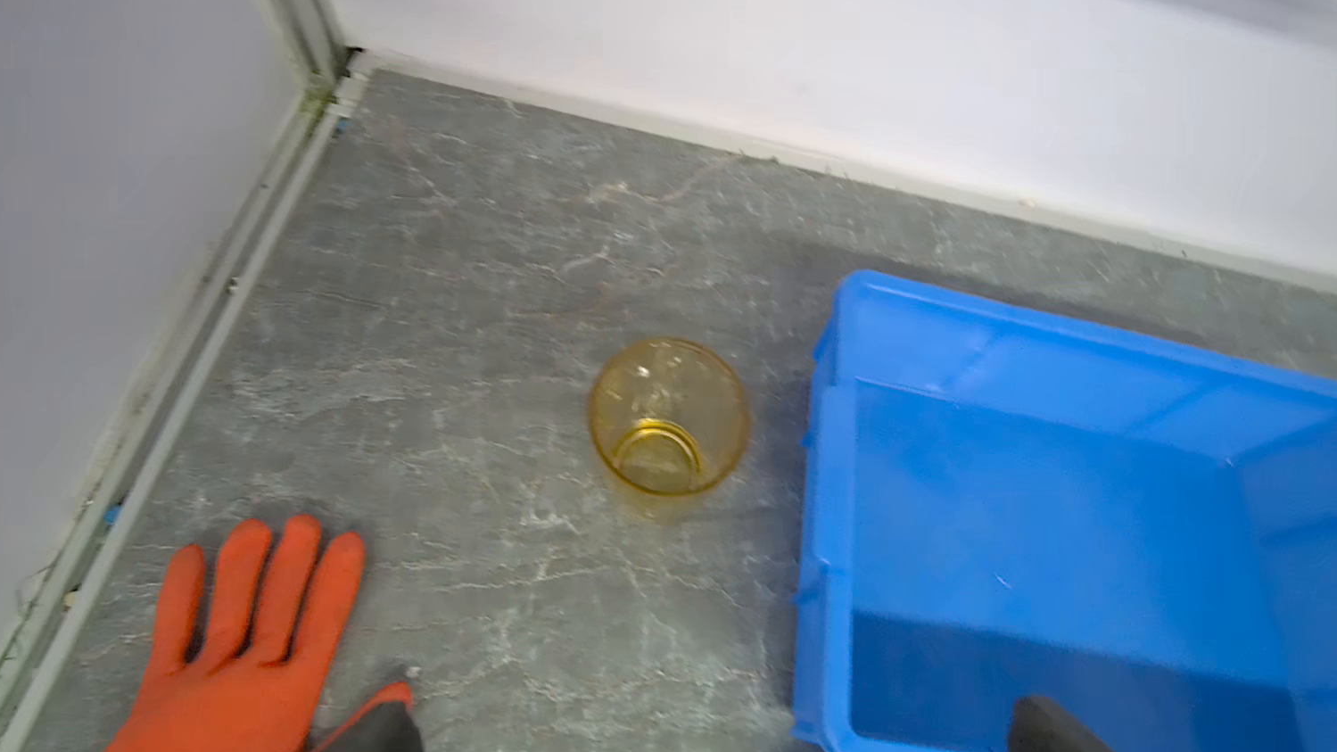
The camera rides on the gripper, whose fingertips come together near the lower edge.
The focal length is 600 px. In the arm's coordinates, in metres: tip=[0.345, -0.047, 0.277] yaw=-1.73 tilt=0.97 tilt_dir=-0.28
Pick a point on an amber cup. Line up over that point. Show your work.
Amber cup: pixel (671, 425)
Going straight down, the gripper lands at: (606, 744)
Error right in the image ≈ 0.029 m
Error up in the image ≈ 0.172 m
Image right, in the arm's axes = (cos(yaw), sin(yaw)) = (cos(-1.73), sin(-1.73)) = (-0.159, -0.987)
Image up, in the arm's axes = (-sin(yaw), cos(yaw)) = (0.987, -0.159)
Move = error right × image right + error up × image up = 0.029 × (-0.159, -0.987) + 0.172 × (0.987, -0.159) = (0.165, -0.056) m
Goal = tip + move = (0.345, -0.047) + (0.165, -0.056) = (0.510, -0.103) m
Distance to move = √(0.165² + (-0.056)²) = 0.174 m
Lined up before the move (within 0.02 m)? 0.174 ≥ 0.02, so no
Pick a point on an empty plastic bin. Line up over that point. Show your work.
Empty plastic bin: pixel (1036, 325)
Going straight down, the gripper lands at: (606, 744)
Error right in the image ≈ 0.234 m
Error up in the image ≈ 0.204 m
Image right, in the arm's axes = (cos(yaw), sin(yaw)) = (cos(-1.73), sin(-1.73)) = (-0.159, -0.987)
Image up, in the arm's axes = (-sin(yaw), cos(yaw)) = (0.987, -0.159)
Move = error right × image right + error up × image up = 0.234 × (-0.159, -0.987) + 0.204 × (0.987, -0.159) = (0.164, -0.263) m
Goal = tip + move = (0.345, -0.047) + (0.164, -0.263) = (0.509, -0.310) m
Distance to move = √(0.164² + (-0.263)²) = 0.310 m
Lined up before the move (within 0.02 m)? 0.310 ≥ 0.02, so no
